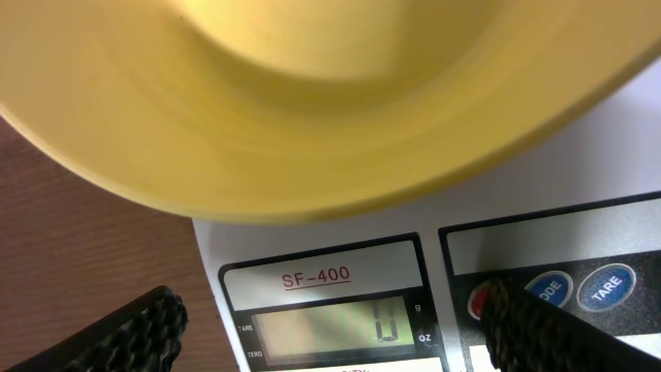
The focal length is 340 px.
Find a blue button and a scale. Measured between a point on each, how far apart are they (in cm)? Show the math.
Blue button: at (606, 286), depth ≈ 8.9 cm
Scale: at (309, 233), depth ≈ 10.4 cm
Gap across the image ≈ 8.1 cm
Depth gap = 10.4 - 8.9 = 1.5 cm
Total distance = √(gap across the image² + depth gap²) = √(8.1² + 1.5²) = 8.2 cm
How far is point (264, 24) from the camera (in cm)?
8.3
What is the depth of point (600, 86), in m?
0.031
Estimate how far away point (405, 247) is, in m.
0.098
